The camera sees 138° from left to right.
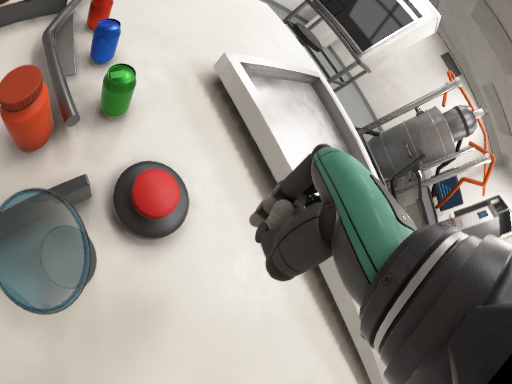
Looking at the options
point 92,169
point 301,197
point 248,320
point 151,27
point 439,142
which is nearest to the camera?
point 301,197

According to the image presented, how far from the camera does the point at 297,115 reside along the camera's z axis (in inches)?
23.96

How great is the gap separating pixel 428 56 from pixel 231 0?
6.147m

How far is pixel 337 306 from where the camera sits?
1.629ft

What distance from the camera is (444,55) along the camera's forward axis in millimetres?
3193

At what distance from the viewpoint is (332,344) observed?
441mm

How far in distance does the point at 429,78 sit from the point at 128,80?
667.3 centimetres

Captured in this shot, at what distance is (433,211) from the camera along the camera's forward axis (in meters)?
2.648

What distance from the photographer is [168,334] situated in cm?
24.3

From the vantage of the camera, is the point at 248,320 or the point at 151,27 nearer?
the point at 248,320

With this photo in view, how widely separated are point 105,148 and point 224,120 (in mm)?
258

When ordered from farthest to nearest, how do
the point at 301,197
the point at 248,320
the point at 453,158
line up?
the point at 453,158
the point at 248,320
the point at 301,197

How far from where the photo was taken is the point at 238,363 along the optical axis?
11.29 inches

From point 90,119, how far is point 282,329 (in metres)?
0.521

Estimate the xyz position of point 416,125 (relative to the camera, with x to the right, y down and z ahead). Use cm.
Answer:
(211.9, -87.8, 216.4)

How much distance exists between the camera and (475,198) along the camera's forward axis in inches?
118.70

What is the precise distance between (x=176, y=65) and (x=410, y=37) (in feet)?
11.005

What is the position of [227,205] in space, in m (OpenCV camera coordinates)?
(-0.052, 0.024, 0.384)

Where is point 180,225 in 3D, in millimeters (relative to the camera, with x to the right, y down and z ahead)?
(-110, 49, 294)

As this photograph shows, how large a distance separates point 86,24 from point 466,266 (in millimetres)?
647

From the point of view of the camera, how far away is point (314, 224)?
96 mm

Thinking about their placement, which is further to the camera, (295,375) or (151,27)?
(151,27)

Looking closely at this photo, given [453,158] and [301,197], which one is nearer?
[301,197]
